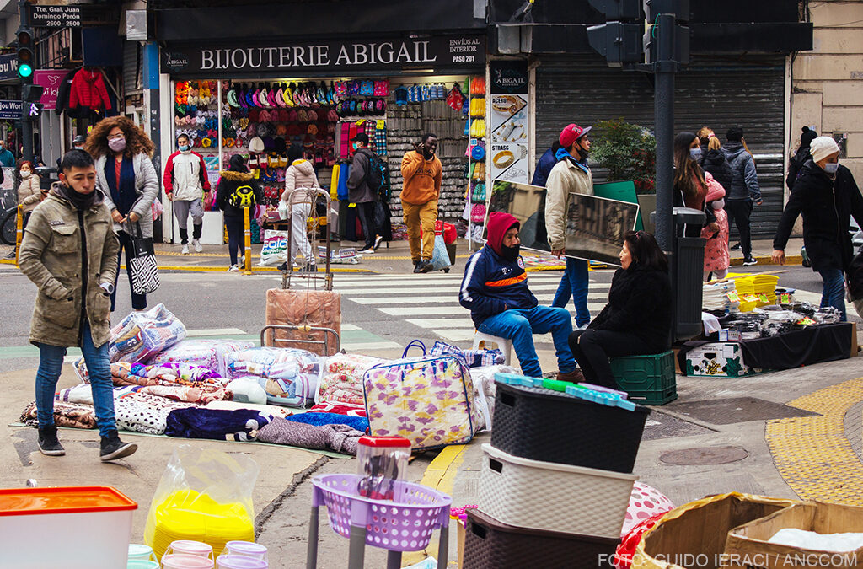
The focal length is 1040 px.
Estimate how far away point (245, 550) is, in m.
4.062
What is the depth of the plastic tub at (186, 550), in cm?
406.6
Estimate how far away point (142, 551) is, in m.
4.211
